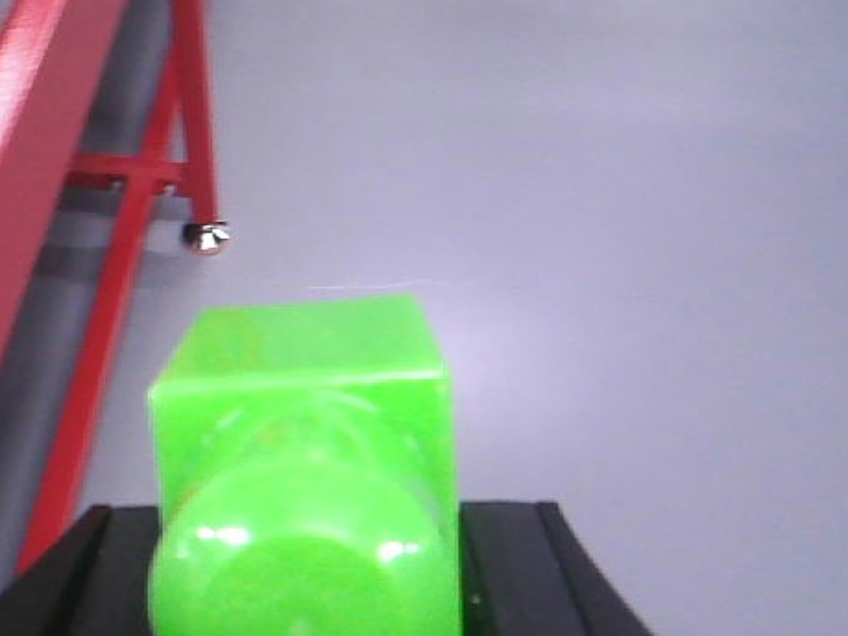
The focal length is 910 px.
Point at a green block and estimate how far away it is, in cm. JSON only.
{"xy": [305, 581], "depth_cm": 8.9}
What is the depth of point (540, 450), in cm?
130.3
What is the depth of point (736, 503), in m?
1.260
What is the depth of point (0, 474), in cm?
125.8
